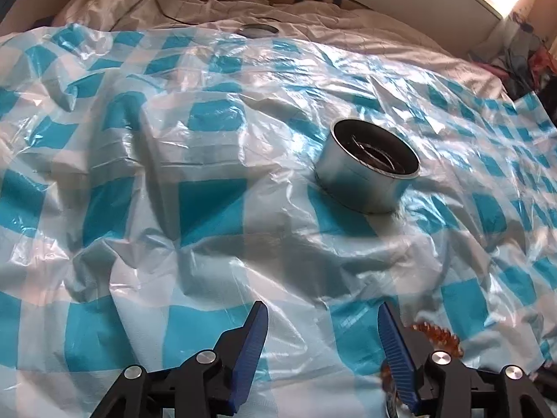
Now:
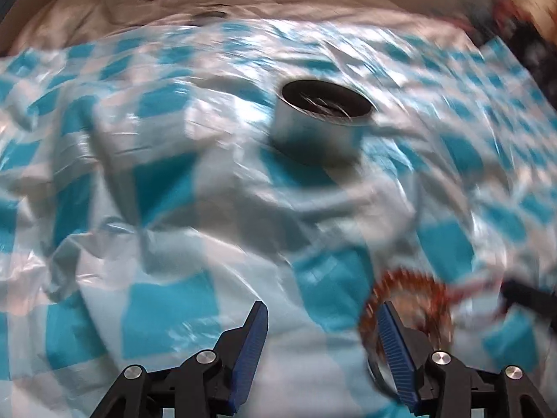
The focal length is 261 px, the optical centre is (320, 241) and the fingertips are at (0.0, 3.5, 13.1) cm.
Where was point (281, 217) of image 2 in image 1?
[325, 261]
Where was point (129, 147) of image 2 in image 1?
[177, 160]
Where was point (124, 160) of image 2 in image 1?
[171, 172]
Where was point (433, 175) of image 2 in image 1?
[461, 233]
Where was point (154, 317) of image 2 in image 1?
[194, 343]
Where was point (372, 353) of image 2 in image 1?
[391, 396]
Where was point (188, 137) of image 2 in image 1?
[240, 163]
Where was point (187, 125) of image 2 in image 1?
[240, 149]
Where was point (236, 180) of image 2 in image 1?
[285, 218]
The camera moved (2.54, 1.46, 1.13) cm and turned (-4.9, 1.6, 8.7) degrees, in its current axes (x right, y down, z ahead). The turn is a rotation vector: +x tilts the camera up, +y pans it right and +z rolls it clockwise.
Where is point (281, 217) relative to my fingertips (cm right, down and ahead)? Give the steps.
In image 1: (325, 261)
Lens distortion: small
Corrected for the turn = (325, 261) rotated by (4.9, -1.6, -8.7) degrees = (319, 238)
Disparity in x = 319 - 281 = 38 px
Pixels from centre = 319 - 320 = -1 px
Depth = (focal length * move right - pixels from centre * move ahead) / disparity = (261 * 2.54 - (-1) * 1.13) / 38 = (662.94 - (-1.13)) / 38 = 664.07 / 38 = 17.5 cm
Right of the camera = (x - centre x) * depth / focal length = (281 - 320) * 17.5 / 261 = -2.6 cm
Down from the camera = (y - centre y) * depth / focal length = (217 - 241) * 17.5 / 261 = -1.6 cm
From the fingertips = (right, down, depth) - fingertips = (-2.6, -1.6, 17.5) - (0.0, 3.5, 13.1) = (-2.6, -5.1, 4.4) cm
If I closed now, would that point be between the fingertips? no
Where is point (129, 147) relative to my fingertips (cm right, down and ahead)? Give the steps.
In image 1: (177, 160)
Lens distortion: too large to triangulate
Depth by eye: about 15.9 cm
Right of the camera: about -15.6 cm
Down from the camera: about -7.7 cm
From the fingertips = (right, down, depth) - fingertips = (-15.6, -7.7, 15.9) - (0.0, 3.5, 13.1) = (-15.6, -11.2, 2.8) cm
If I closed now, would that point be between the fingertips? no
